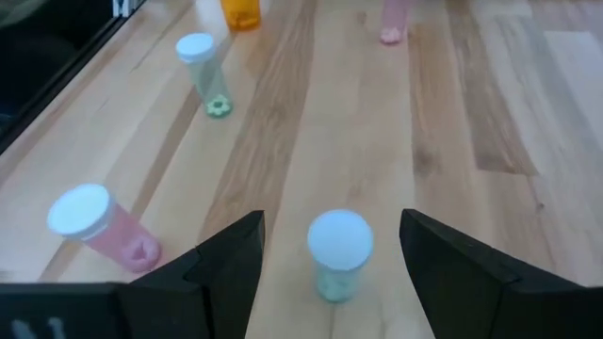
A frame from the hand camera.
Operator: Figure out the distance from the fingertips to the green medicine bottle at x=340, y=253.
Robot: It measures 1.7 centimetres.
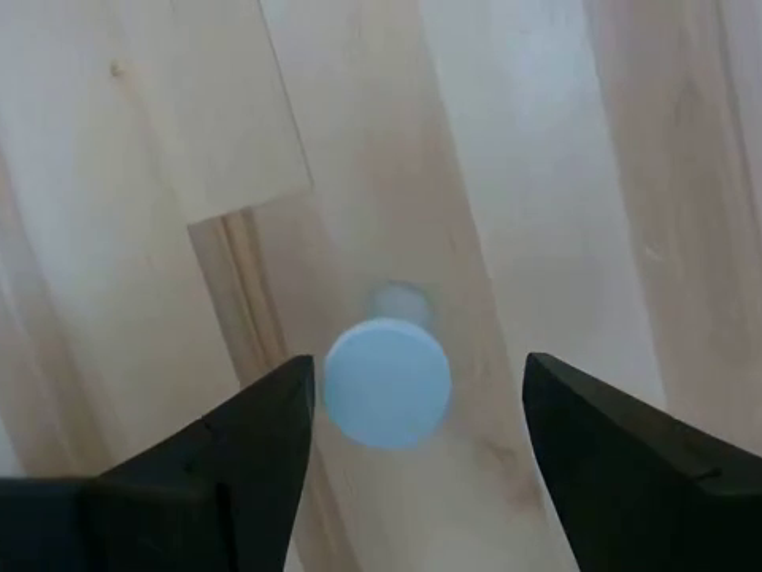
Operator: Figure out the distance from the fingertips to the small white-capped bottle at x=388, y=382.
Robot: It measures 0.9 centimetres.
